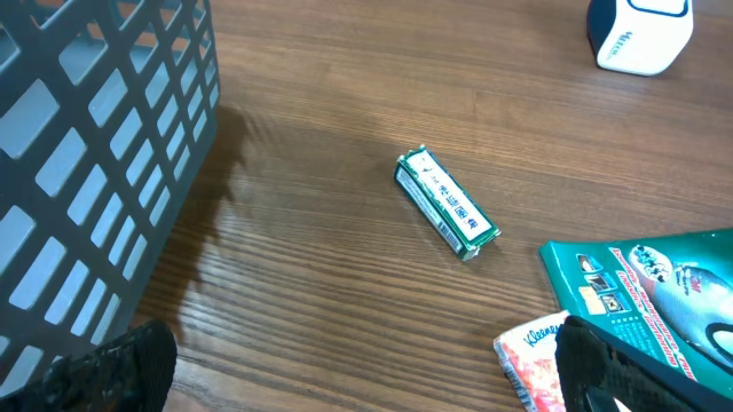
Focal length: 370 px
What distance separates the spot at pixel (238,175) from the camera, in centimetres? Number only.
31.6
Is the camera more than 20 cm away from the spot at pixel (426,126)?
yes
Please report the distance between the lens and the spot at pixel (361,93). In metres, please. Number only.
0.387
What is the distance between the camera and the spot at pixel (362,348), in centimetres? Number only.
25.1
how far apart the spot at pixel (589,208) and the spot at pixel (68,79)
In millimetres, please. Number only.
373
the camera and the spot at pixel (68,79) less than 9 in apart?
yes
